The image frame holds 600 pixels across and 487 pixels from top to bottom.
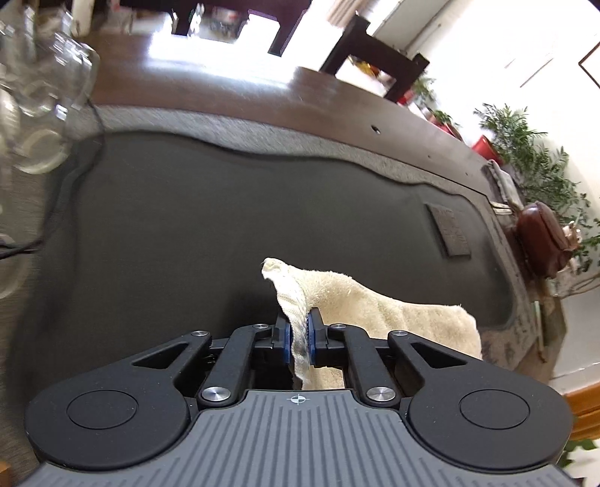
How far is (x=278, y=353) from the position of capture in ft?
0.306

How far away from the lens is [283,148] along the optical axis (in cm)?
30.9

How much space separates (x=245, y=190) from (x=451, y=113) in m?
3.106

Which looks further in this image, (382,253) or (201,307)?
(382,253)

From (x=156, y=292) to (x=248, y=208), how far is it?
11.1cm

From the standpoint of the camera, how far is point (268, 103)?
0.338m

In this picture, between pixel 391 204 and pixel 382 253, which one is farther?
pixel 391 204

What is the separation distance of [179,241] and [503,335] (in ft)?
1.662

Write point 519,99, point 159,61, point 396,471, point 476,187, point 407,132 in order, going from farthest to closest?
point 519,99, point 476,187, point 407,132, point 159,61, point 396,471

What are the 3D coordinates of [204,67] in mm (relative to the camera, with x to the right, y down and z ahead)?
(-130, -251, 319)

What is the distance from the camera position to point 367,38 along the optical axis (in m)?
0.803

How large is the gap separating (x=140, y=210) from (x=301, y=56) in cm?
259.3

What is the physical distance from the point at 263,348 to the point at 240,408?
0.035 meters

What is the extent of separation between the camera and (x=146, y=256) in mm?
184

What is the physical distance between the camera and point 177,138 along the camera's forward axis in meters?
0.244

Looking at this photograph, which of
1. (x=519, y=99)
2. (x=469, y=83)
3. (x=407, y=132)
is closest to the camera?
(x=407, y=132)

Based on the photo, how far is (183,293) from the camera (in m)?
0.187

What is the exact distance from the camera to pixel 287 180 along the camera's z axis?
0.288 meters

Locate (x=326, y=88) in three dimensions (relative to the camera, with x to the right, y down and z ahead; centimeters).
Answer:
(5.1, -28.2, 44.5)

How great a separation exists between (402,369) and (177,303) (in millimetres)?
156

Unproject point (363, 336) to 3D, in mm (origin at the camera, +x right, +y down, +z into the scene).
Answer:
(23, 31, 93)

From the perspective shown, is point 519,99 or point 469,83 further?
point 469,83

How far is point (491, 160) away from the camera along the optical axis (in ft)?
2.621
